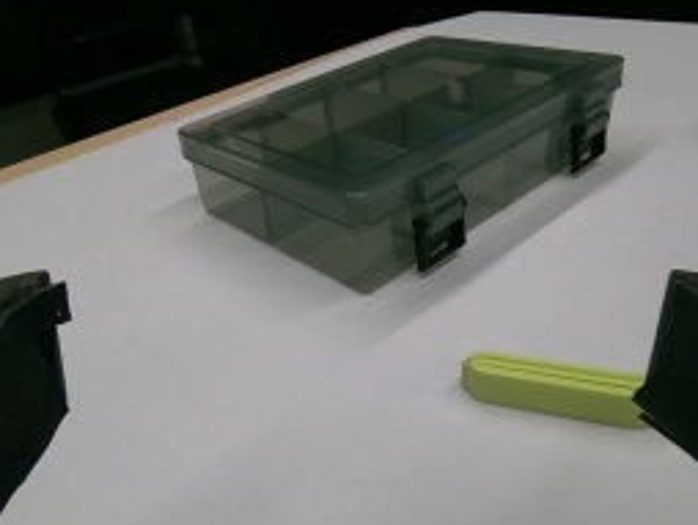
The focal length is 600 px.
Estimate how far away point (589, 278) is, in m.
0.233
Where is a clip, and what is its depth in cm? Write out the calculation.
Position in the image: (553, 386)
Endpoints: (550, 414), (557, 365)
Apparent size = sqrt((557 - 550)^2 + (414 - 365)^2) = 49 px
True size: about 1.5 cm
Depth = focal length * true size / apparent size = 600 * 1.5 / 49 = 18.4 cm
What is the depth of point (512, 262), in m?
0.249
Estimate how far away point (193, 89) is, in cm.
131.6
